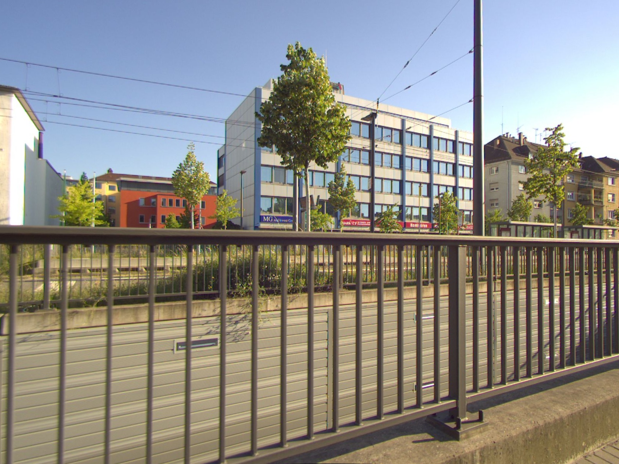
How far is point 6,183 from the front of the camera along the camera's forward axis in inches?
1301

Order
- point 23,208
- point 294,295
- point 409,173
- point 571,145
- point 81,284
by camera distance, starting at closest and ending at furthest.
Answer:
1. point 294,295
2. point 81,284
3. point 571,145
4. point 23,208
5. point 409,173

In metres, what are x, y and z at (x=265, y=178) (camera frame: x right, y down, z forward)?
(-4.85, -5.74, 43.08)

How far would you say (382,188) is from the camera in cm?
5039

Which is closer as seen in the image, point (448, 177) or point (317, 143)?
point (317, 143)

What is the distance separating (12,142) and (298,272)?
37.1 metres

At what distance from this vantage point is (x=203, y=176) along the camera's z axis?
21.2 meters

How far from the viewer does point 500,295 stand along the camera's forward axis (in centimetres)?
995

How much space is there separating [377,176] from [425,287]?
42.6m

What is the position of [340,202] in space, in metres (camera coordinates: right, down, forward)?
(2.15, -1.96, 26.14)

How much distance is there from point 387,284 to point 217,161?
6697 cm

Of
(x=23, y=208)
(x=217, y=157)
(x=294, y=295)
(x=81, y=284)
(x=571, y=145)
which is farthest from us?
(x=217, y=157)

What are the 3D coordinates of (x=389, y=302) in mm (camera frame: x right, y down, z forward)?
(1738, 1489, 8208)

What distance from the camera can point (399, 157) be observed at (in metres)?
51.4

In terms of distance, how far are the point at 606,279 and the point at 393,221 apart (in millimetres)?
48359

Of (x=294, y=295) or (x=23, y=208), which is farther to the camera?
(x=23, y=208)

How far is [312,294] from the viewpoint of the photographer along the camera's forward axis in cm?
741

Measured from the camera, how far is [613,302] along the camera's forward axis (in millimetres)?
2879

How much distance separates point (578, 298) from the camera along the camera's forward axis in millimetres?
2693

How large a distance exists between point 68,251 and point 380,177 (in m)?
38.5

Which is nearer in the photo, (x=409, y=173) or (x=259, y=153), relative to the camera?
(x=259, y=153)

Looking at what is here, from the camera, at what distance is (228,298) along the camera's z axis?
22.4 feet

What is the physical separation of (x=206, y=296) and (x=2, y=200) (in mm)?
35401
